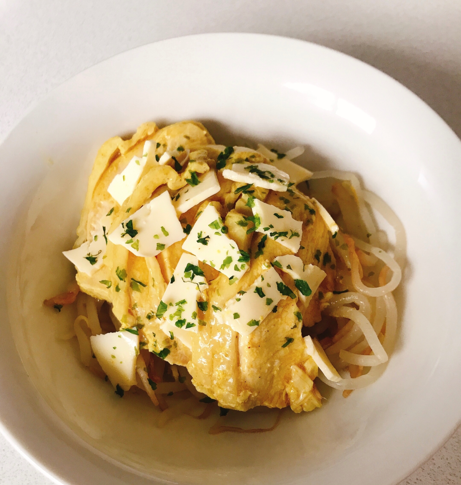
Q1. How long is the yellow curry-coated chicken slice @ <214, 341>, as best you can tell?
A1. 12.4 cm.

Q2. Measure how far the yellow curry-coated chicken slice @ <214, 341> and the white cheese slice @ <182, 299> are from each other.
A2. 1.9 cm.

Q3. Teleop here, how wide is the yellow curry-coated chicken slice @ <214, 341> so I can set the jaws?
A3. 8.5 cm.

